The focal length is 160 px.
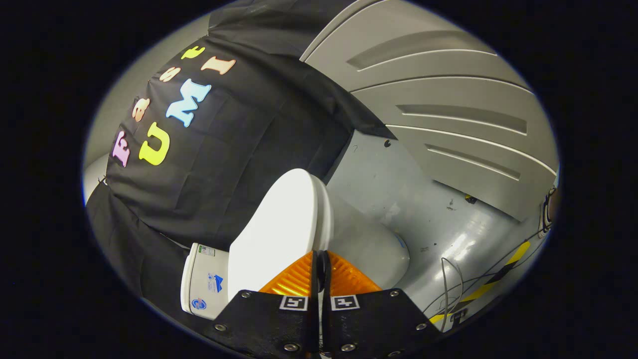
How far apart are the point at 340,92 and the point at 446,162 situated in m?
0.88

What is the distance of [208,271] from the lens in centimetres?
34.8

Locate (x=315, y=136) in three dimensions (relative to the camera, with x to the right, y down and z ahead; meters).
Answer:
(-0.055, -0.402, 1.099)

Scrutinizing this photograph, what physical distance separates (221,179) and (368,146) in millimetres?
963

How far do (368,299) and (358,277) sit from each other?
0.106ft

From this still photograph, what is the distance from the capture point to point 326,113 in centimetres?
108.8

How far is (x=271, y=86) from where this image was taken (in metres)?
0.88

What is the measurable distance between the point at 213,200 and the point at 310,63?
111.5 centimetres

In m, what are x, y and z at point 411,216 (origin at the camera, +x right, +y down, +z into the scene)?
(0.326, 0.129, 0.537)

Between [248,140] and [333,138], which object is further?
[333,138]

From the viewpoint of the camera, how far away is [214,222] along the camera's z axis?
0.97 meters

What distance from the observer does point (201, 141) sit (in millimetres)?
838

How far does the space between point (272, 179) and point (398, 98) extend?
99.3 cm

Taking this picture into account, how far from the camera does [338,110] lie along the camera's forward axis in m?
1.07

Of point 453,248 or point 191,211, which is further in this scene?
point 191,211

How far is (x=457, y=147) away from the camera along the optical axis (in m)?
0.20

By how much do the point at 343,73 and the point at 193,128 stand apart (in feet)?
3.69

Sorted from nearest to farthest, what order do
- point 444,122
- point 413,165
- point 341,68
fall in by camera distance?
point 444,122 → point 341,68 → point 413,165

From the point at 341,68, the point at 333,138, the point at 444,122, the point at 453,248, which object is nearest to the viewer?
the point at 444,122

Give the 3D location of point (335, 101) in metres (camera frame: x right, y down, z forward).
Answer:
(0.082, -0.688, 1.019)

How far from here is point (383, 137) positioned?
0.81m

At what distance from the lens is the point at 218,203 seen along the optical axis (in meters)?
0.97
